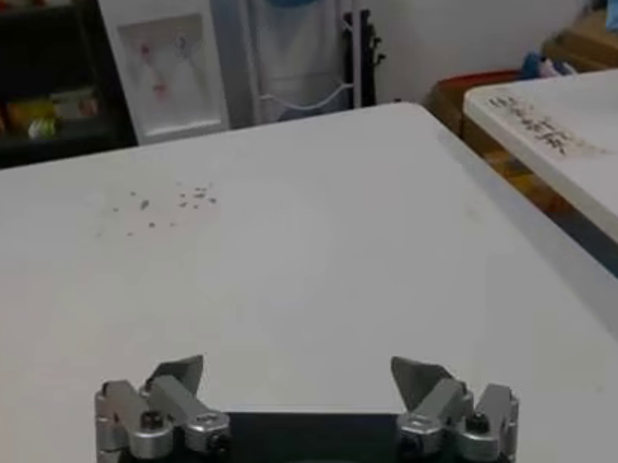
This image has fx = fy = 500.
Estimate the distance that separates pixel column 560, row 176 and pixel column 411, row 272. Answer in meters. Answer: Somewhere around 0.138 m.
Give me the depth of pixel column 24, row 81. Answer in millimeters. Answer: Roughly 1694 mm.
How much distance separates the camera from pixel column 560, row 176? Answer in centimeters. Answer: About 39.4 cm.
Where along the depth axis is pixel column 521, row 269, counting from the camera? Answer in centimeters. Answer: It's about 36.8 cm away.
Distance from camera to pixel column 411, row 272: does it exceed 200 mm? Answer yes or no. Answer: Yes.
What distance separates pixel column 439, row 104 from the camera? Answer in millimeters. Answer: The depth is 1912 mm.
